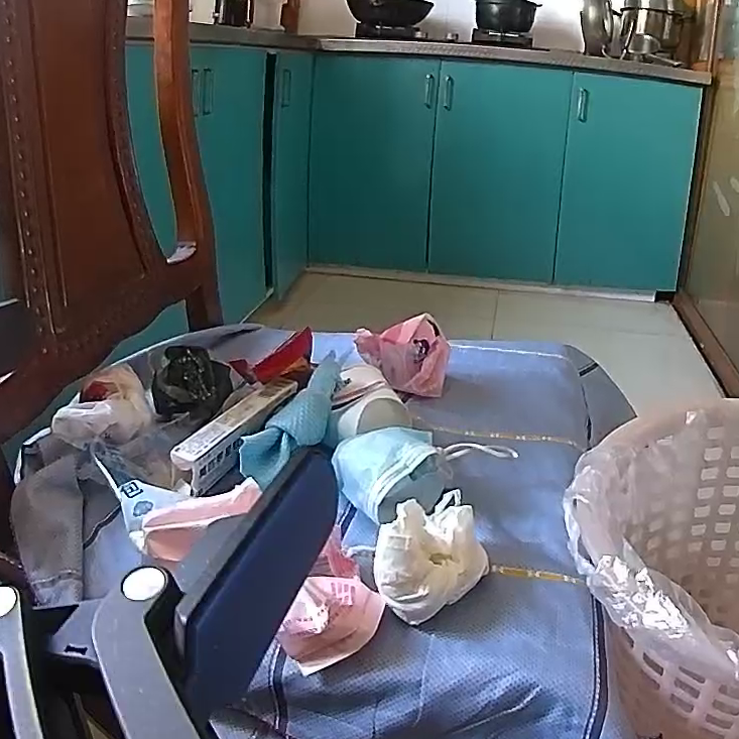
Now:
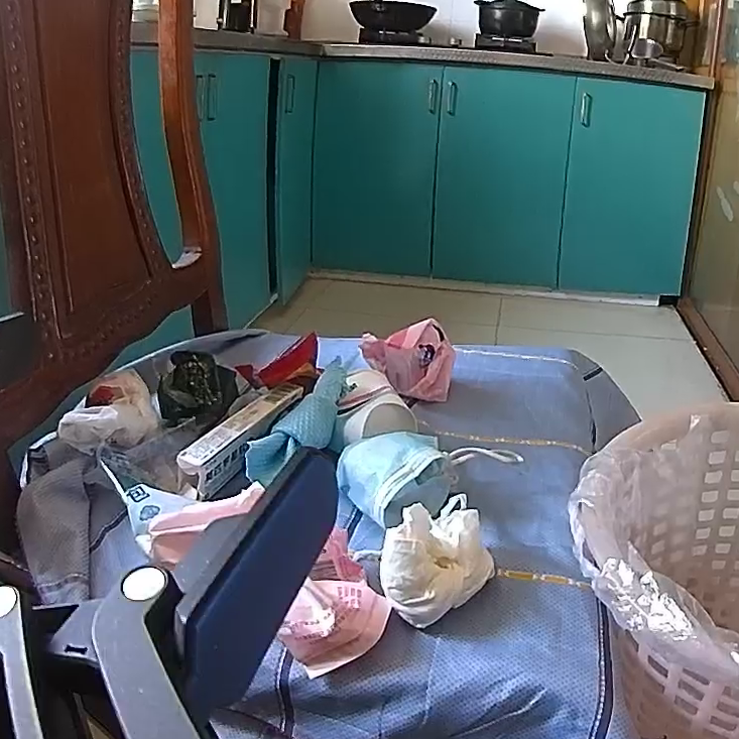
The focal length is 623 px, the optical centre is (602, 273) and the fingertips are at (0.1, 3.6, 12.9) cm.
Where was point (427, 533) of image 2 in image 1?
[421, 529]
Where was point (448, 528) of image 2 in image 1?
[442, 524]
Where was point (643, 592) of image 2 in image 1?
[638, 589]
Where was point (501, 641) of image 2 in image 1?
[495, 638]
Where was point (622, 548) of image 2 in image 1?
[617, 545]
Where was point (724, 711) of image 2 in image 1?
[720, 708]
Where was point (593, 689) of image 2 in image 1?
[588, 686]
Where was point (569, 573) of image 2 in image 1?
[564, 569]
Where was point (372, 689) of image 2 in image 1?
[366, 686]
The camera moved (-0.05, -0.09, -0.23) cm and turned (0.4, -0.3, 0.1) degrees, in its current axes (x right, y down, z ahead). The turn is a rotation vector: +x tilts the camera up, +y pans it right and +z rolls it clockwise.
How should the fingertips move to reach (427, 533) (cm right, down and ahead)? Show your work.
Same point in image 1: (421, 529)
Lens distortion: too large to triangulate
Depth by eye ≈ 30.5 cm
Right of the camera ≈ -9.4 cm
Down from the camera ≈ 14.0 cm
Offset = (right, down, depth) − fingertips = (-9.4, 14.0, 30.5) − (0.1, 3.6, 12.9) = (-9.5, 10.4, 17.6) cm
Between the fingers? no
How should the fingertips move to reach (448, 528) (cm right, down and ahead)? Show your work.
Same point in image 1: (442, 524)
Lens distortion: too large to triangulate
Depth by eye ≈ 32.1 cm
Right of the camera ≈ -8.7 cm
Down from the camera ≈ 14.3 cm
Offset = (right, down, depth) − fingertips = (-8.7, 14.3, 32.1) − (0.1, 3.6, 12.9) = (-8.8, 10.7, 19.2) cm
Between the fingers? no
